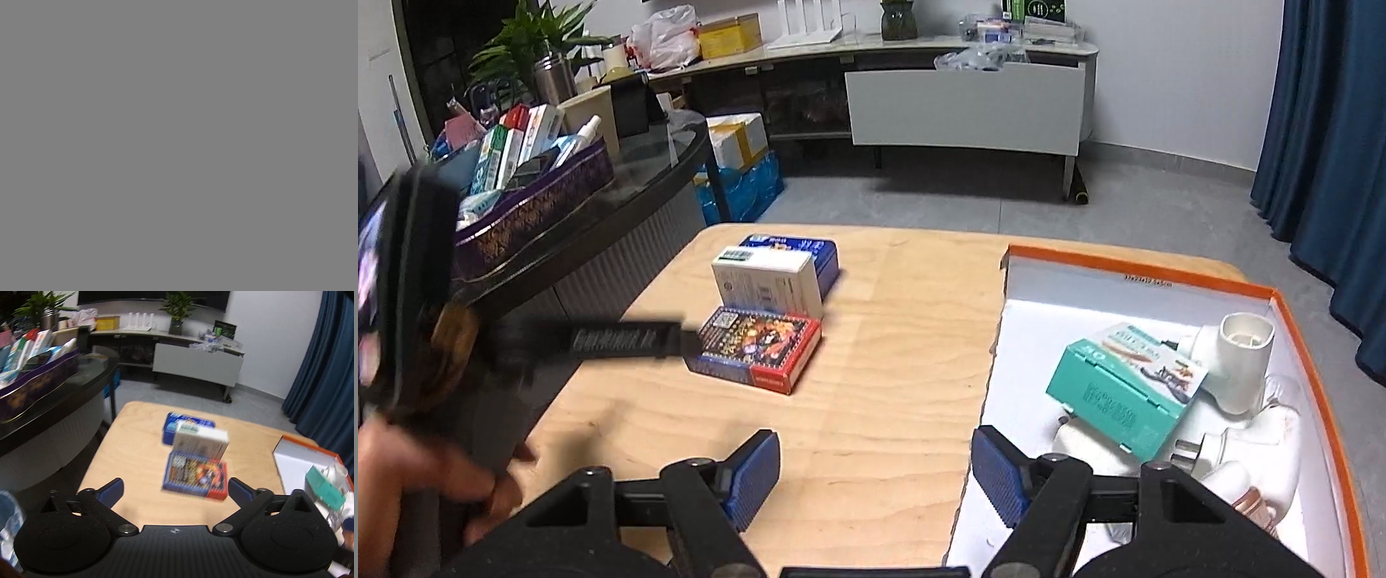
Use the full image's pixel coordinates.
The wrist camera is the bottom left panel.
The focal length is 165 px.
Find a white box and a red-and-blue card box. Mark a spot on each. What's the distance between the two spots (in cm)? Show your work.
White box: at (200, 441), depth ≈ 22.6 cm
Red-and-blue card box: at (196, 478), depth ≈ 21.3 cm
Offset across the image ≈ 5.0 cm
Depth offset = 22.6 - 21.3 = 1.3 cm
Straight-line distance = sqrt(offset across the image^2 + depth offset^2) = sqrt(5.0^2 + 1.3^2) = 5.2 cm
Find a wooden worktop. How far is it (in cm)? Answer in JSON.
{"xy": [137, 445], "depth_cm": 26.6}
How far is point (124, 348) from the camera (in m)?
1.075
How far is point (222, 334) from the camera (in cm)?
113.8
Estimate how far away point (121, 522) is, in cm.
6.4
